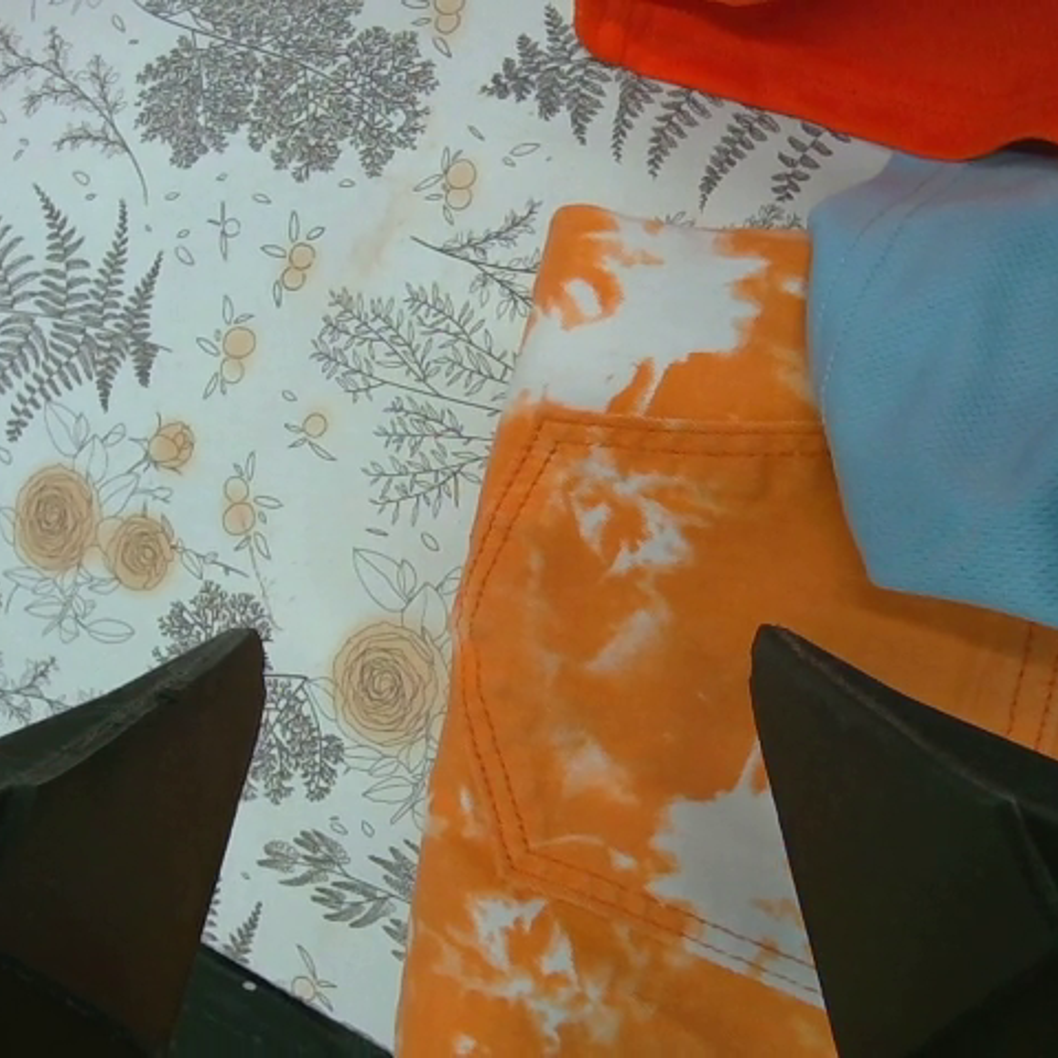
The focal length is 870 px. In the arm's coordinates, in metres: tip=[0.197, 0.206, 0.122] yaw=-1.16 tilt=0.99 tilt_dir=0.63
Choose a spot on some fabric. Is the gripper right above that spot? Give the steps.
Fabric: pixel (605, 913)
Where the gripper would land: (610, 636)
Error right in the picture: about 0.000 m
Error up in the picture: about -0.070 m
Picture right, in the arm's axes = (cos(yaw), sin(yaw)) = (cos(-1.16), sin(-1.16)) = (0.399, -0.917)
Picture up, in the arm's axes = (-sin(yaw), cos(yaw)) = (0.917, 0.399)
Move = error right * picture right + error up * picture up = 0.000 * (0.399, -0.917) + (-0.070) * (0.917, 0.399) = (-0.064, -0.028) m
New position = tip + move = (0.197, 0.206) + (-0.064, -0.028) = (0.133, 0.178) m
Length of the move = sqrt((-0.064)^2 + (-0.028)^2) = 0.070 m
Lined up (within 0.02 m)? 0.070 >= 0.02, so no
